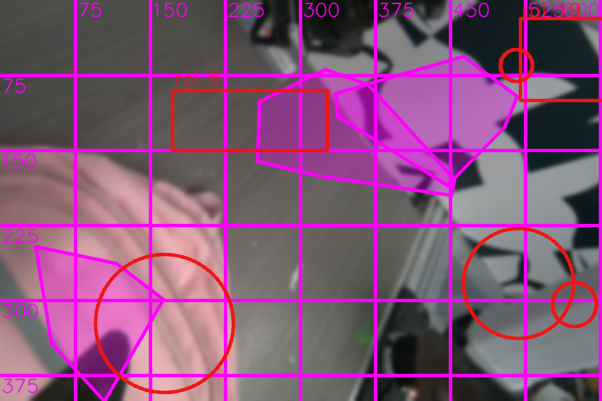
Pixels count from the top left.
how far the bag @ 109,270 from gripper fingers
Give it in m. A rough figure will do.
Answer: 0.16 m
